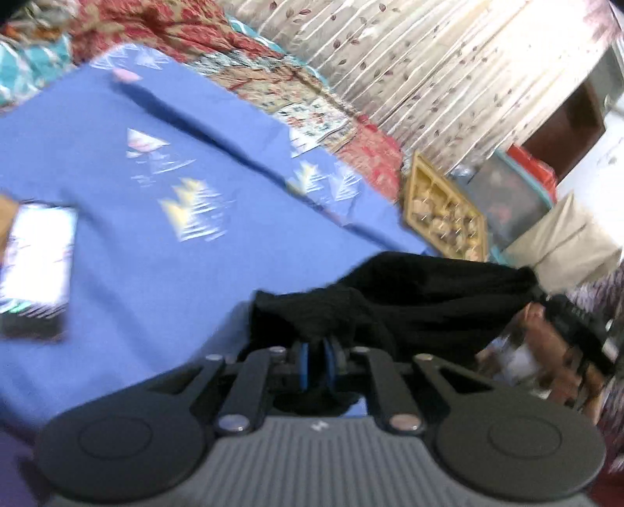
Looking through the camera, the spot at [370, 242] is about 689 millimetres away.
The spot at [269, 369] appears at a camera distance of 88 millimetres.
Relative to the camera, the spot at [231, 243] sits at a depth of 391 millimetres.
The distance between the lens and the spot at [519, 146] is 1381 millimetres.
